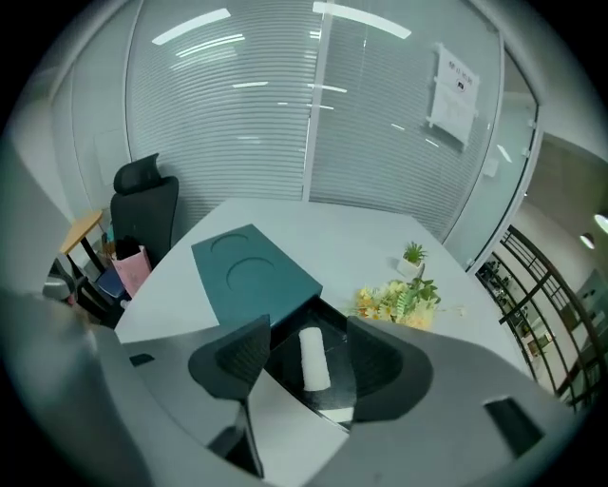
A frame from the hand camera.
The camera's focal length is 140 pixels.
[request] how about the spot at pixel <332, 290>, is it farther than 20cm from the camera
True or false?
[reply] true
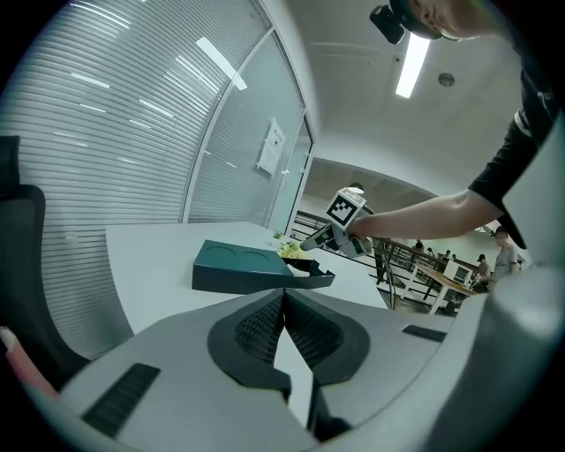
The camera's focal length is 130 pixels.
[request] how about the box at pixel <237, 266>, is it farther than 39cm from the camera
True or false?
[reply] false
